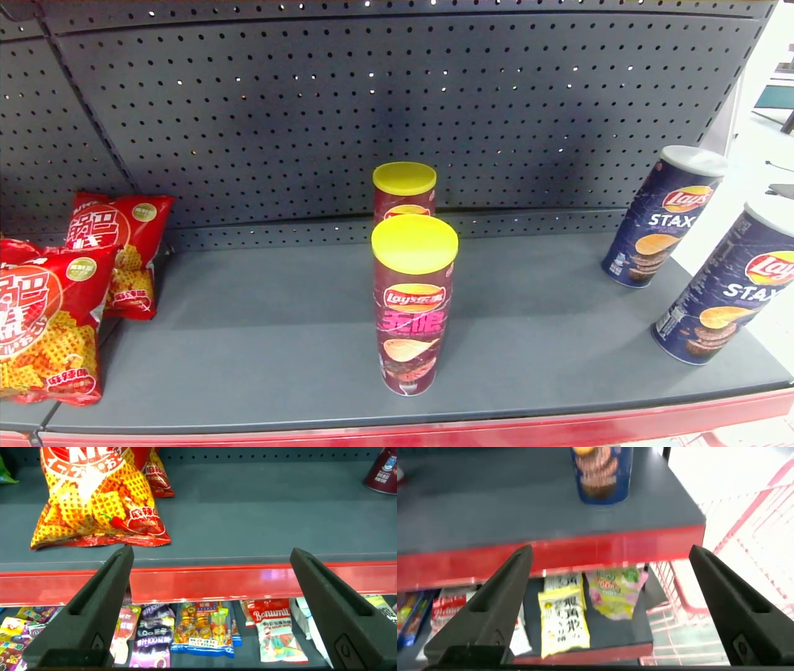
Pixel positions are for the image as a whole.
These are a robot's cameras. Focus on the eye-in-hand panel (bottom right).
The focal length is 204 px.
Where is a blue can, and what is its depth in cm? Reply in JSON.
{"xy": [602, 472], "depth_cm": 21.4}
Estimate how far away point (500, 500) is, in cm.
28.0
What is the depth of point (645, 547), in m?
0.23
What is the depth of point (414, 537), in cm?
25.0
